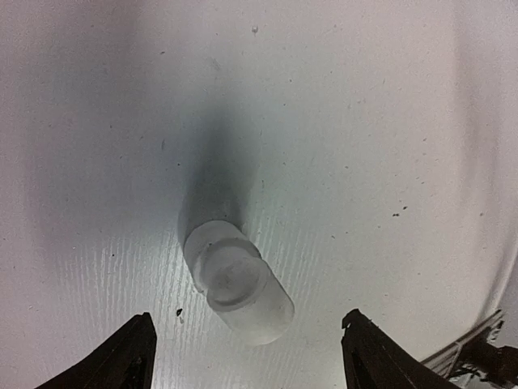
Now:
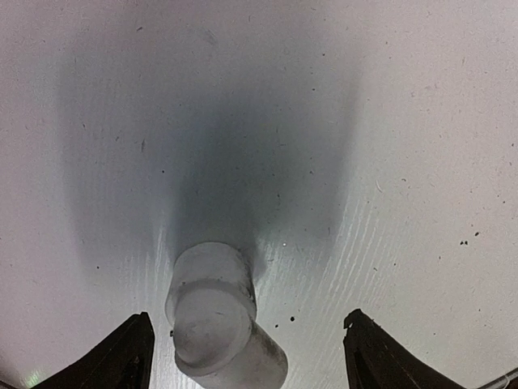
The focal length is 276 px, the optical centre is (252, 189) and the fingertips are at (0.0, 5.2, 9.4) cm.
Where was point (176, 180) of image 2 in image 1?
[188, 171]
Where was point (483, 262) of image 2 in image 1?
[413, 231]
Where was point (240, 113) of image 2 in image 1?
[238, 120]
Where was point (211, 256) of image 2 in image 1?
[221, 227]
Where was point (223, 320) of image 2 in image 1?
[250, 261]
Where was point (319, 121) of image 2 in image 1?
[288, 127]
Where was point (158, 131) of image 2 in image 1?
[175, 133]
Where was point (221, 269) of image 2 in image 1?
[233, 233]
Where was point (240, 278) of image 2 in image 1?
[248, 239]
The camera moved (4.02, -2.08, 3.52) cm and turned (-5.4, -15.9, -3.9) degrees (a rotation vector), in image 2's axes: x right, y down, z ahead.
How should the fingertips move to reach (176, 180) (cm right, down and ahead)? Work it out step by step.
Same point in image 1: (188, 171)
Lens distortion: small
With the camera's turn undone = (188, 171) rotated by (5.4, 15.9, 3.9) degrees = (268, 144)
Disparity in x = 268 - 176 = 92 px
Pixels from centre = 268 - 252 = 16 px
Depth = (focal length * move right - pixels from centre * move ahead) / disparity = (276 * 4.02 - 16 * 3.52) / 92 = (1109.52 - 56.32) / 92 = 1053.2 / 92 = 11.4 cm
Right of the camera = (x - centre x) * depth / focal length = (176 - 252) * 11.4 / 276 = -3.1 cm
Down from the camera = (y - centre y) * depth / focal length = (180 - 189) * 11.4 / 276 = -0.4 cm
From the fingertips = (right, down, depth) - fingertips = (-3.1, -0.4, 11.4) - (0.0, 5.2, 9.4) = (-3.1, -5.6, 2.0) cm
Is that point where the fingertips would close? no
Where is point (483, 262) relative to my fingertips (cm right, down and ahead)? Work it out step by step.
Same point in image 1: (413, 231)
Lens distortion: too large to triangulate
Estimated depth ≈ 14.9 cm
Right of the camera ≈ 17.1 cm
Down from the camera ≈ 5.3 cm
From the fingertips = (right, down, depth) - fingertips = (17.1, 5.3, 14.9) - (0.0, 5.2, 9.4) = (17.1, 0.1, 5.5) cm
Is that point where the fingertips would close? no
